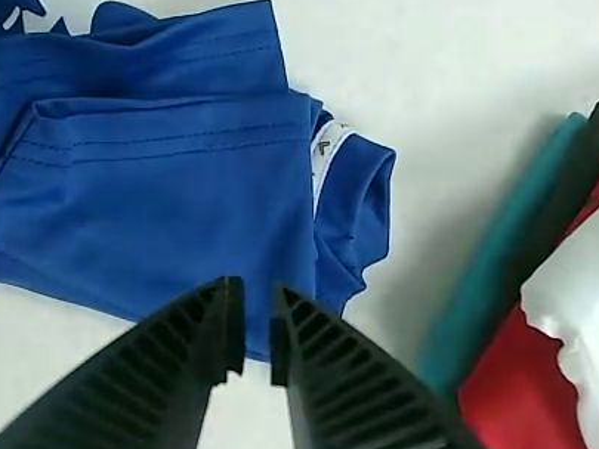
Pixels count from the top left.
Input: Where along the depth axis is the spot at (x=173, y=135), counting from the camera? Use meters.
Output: 0.237
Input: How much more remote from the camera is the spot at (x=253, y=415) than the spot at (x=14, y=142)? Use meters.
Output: 0.037
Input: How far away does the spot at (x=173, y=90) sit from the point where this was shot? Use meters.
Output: 0.239
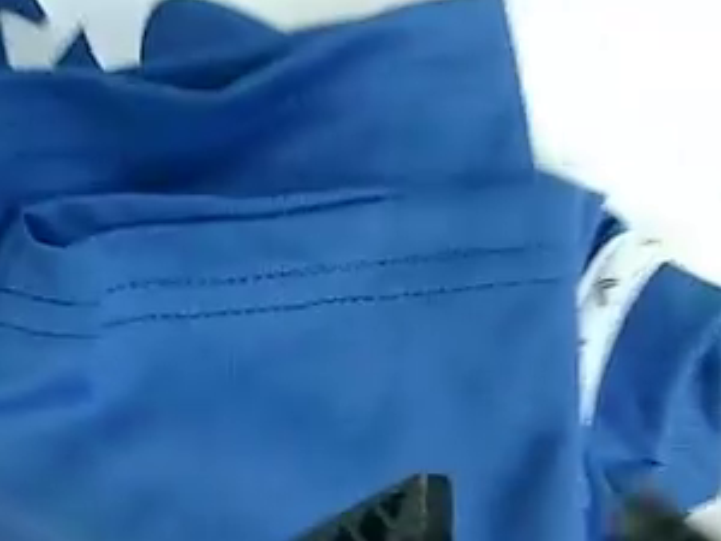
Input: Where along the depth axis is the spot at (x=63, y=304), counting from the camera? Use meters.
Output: 0.194
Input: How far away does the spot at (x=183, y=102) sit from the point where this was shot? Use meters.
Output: 0.198
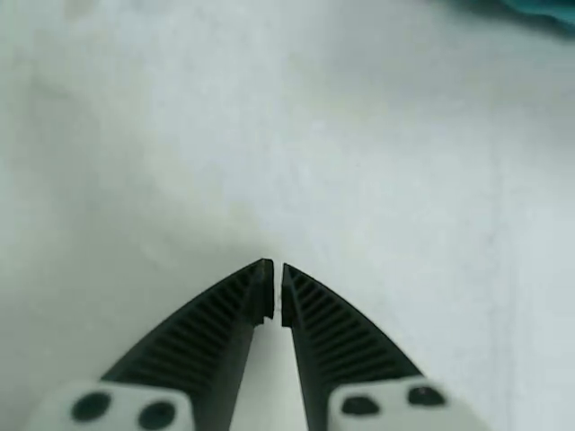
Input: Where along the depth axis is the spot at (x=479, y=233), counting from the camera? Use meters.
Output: 0.135
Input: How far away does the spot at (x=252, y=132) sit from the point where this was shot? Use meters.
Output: 0.138
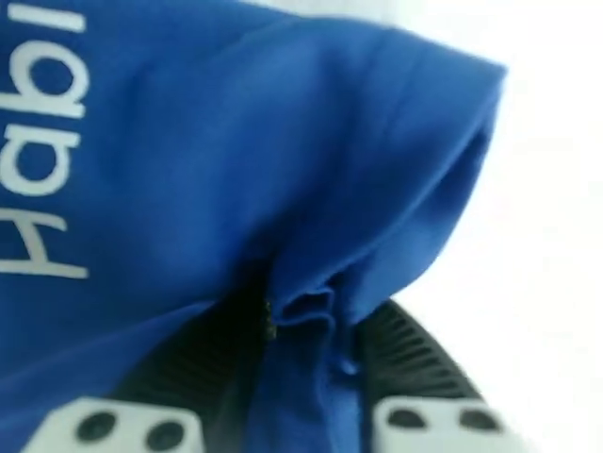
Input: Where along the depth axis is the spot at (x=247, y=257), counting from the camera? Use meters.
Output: 0.126
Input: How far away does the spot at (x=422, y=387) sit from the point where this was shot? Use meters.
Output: 0.086
